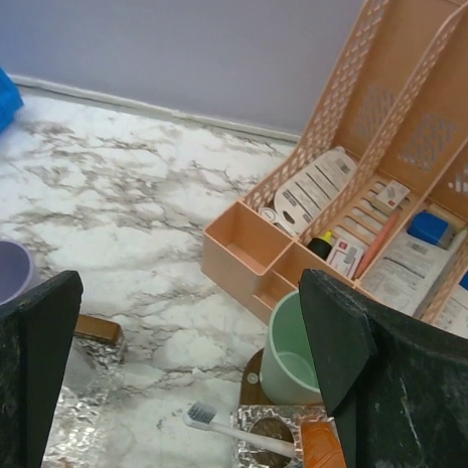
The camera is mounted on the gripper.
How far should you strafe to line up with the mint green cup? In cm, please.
right 6.6

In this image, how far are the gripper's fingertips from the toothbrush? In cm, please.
16.0

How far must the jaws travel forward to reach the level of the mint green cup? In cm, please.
2.0

